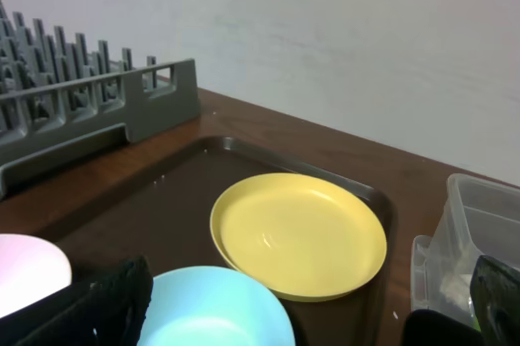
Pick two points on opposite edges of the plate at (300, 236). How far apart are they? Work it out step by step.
True span ≈ 18.0 cm
Edge pixels: (226, 190), (370, 278)
Apparent span = √((370 - 226)² + (278 - 190)²) = 169 px
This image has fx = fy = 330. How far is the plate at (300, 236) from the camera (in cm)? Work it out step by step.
Distance from the camera = focal length · true span / apparent span = 330 · 18.0 / 169 = 35.1 cm
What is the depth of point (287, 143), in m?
0.547
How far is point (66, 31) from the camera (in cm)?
74.9
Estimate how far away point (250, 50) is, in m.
0.623
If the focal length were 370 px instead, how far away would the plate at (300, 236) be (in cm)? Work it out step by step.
Distance from the camera = focal length · true span / apparent span = 370 · 18.0 / 169 = 39.4 cm
